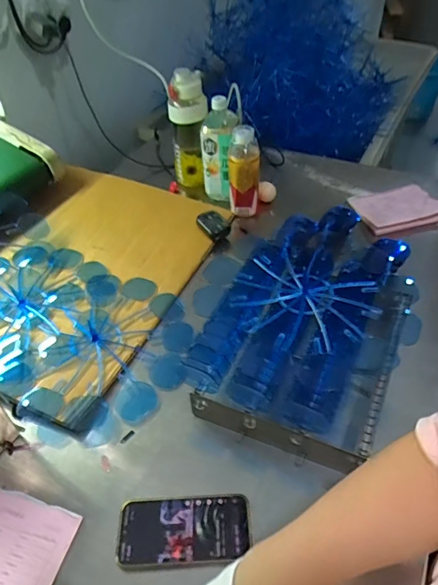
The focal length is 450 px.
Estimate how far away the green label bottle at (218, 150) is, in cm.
99.8
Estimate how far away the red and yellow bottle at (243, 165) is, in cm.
96.9
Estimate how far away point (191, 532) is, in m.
0.540
